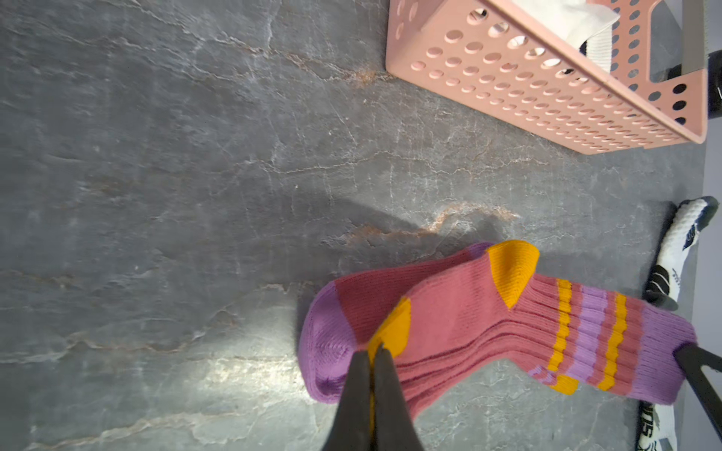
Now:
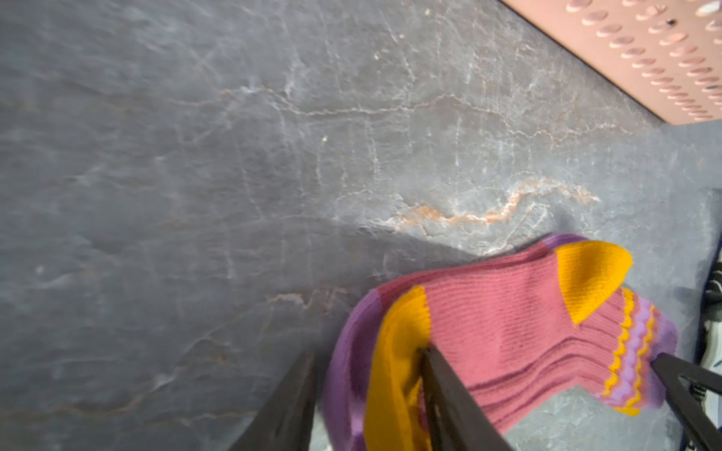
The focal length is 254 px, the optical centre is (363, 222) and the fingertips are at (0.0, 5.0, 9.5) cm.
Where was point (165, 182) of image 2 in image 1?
[201, 217]
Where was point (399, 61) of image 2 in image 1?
[346, 134]
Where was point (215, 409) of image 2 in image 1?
[227, 355]
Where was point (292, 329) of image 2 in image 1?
[276, 307]
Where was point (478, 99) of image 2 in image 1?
[406, 151]
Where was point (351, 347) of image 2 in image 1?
[316, 323]
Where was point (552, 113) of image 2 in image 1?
[469, 155]
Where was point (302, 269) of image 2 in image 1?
[283, 268]
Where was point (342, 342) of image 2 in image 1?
[309, 318]
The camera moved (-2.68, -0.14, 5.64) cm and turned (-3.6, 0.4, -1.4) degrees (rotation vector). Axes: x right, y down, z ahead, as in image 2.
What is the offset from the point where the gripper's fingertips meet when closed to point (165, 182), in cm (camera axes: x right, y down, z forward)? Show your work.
In image 1: (201, 217)
Lens distortion: small
Corrected for the turn = (201, 217) rotated by (3.6, -0.4, 1.4) degrees = (198, 197)
Shift in x = 198 - 165 = 33 px
Pixels from centre = 198 - 363 = -165 px
Depth = (focal length * move right - pixels from centre * move ahead) / shift = (254 * (-2.68) - (-165) * 5.64) / 33 = (-680.72 - (-930.6)) / 33 = 249.88 / 33 = 7.6 cm
Right of the camera = (x - centre x) * depth / focal length = (165 - 363) * 7.6 / 254 = -5.9 cm
Down from the camera = (y - centre y) * depth / focal length = (182 - 222) * 7.6 / 254 = -1.2 cm
From the fingertips = (right, down, depth) - fingertips = (-5.9, -1.2, 7.6) - (0.0, 5.0, 9.5) = (-5.9, -6.2, -1.9) cm
Between the fingers? no
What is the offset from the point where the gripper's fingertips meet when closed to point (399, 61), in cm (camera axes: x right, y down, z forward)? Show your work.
In image 1: (346, 134)
Lens distortion: small
Corrected for the turn = (346, 134) rotated by (3.6, -0.4, 1.4) degrees = (346, 115)
Shift in y = 115 - 61 = 54 px
Pixels from centre = 115 - 222 = -107 px
Depth = (focal length * move down - pixels from centre * move ahead) / shift = (254 * (-0.14) - (-107) * 5.64) / 54 = (-35.56 - (-603.48)) / 54 = 567.92 / 54 = 10.5 cm
Right of the camera: about 1.5 cm
Down from the camera: about -6.2 cm
From the fingertips = (right, down, depth) - fingertips = (1.5, -6.2, 10.5) - (0.0, 5.0, 9.5) = (1.5, -11.2, 1.0) cm
Between the fingers? no
